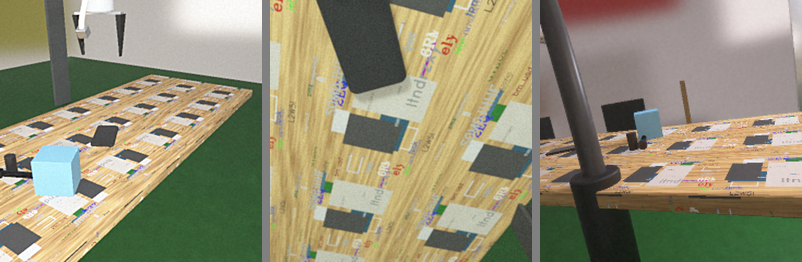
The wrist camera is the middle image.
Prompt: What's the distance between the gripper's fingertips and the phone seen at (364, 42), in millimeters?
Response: About 236 millimeters straight-line.

